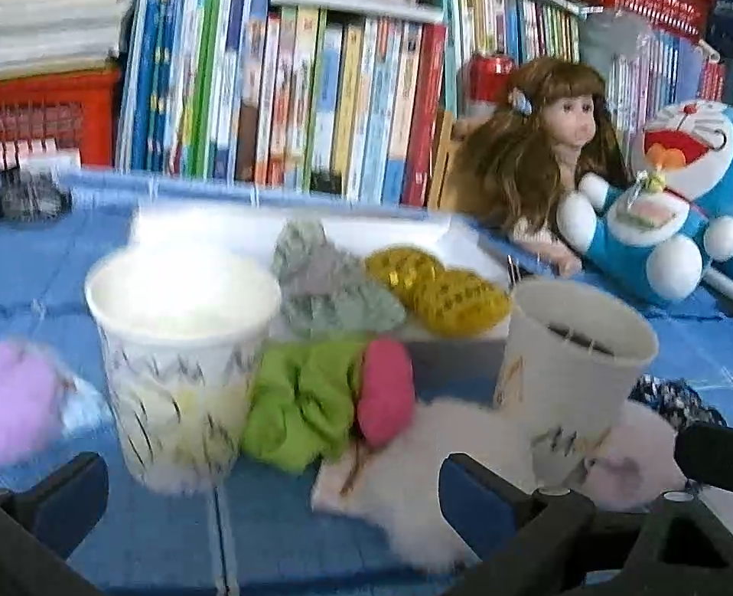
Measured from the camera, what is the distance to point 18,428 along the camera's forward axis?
196 mm

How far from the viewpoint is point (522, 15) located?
0.675 metres

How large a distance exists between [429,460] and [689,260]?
1.159 feet

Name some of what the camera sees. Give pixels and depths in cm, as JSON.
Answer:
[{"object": "empty paper cup", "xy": [183, 360], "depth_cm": 18.5}]

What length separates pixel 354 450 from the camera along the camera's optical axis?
0.821 feet

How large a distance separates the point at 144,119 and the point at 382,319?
1.226 ft

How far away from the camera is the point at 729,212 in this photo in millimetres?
481

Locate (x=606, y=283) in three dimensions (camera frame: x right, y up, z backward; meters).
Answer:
(0.253, 0.017, -0.564)

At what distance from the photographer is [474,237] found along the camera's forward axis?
51.4cm

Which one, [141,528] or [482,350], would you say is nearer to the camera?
[141,528]

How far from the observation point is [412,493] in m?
0.214

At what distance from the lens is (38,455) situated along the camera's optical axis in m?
0.216

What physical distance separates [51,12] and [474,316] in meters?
0.479

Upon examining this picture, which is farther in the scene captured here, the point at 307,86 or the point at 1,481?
the point at 307,86

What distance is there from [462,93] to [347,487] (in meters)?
0.562

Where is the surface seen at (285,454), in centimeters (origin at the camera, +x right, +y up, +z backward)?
(-3.4, -6.7, -23.8)

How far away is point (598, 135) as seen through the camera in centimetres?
61.4

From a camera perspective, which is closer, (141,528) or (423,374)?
(141,528)
